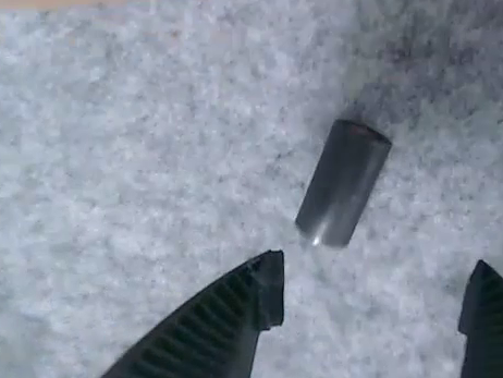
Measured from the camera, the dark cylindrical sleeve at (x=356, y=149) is 13.7 cm away.
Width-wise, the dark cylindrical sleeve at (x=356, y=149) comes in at 1.8 cm.
